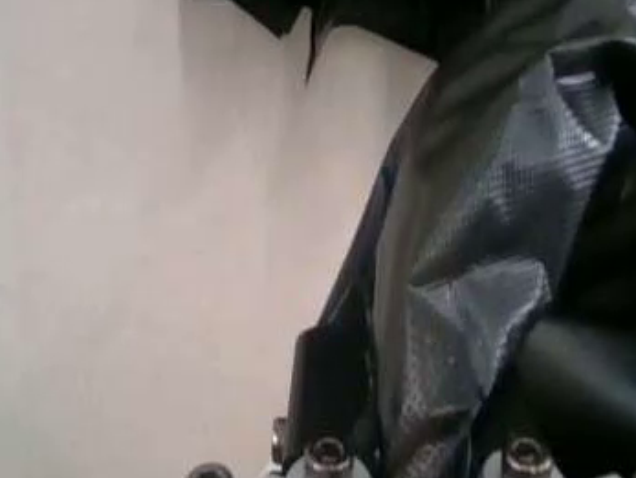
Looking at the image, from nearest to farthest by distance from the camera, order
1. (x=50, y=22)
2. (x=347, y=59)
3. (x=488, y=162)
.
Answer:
(x=488, y=162) < (x=50, y=22) < (x=347, y=59)

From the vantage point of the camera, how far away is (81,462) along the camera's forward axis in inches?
17.70

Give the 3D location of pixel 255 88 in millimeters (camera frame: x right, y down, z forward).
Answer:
(-39, -71, 390)

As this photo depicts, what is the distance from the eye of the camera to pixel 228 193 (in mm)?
408

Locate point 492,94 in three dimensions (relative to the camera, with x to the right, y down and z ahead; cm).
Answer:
(3.3, -2.0, 11.1)

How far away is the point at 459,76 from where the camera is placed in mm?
120

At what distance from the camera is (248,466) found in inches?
19.56

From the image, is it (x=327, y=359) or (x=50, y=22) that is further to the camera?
(x=50, y=22)

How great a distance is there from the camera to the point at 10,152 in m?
0.361

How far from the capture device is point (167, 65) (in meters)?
0.369

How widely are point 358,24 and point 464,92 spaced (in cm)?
28.2

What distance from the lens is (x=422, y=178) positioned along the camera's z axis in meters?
0.109

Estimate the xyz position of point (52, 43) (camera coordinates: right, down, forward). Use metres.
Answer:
(-0.150, -0.082, 0.347)

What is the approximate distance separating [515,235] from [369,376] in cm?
3.2

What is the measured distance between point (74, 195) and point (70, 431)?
0.144 metres

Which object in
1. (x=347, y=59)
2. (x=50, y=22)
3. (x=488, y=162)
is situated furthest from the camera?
(x=347, y=59)

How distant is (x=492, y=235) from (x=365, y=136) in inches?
12.86

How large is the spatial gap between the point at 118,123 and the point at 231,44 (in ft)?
0.258

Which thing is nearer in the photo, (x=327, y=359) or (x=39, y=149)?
(x=327, y=359)

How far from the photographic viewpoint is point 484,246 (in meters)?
0.100

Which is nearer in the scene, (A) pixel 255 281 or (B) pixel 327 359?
(B) pixel 327 359

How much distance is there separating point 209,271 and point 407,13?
0.188m

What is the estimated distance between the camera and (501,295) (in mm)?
101
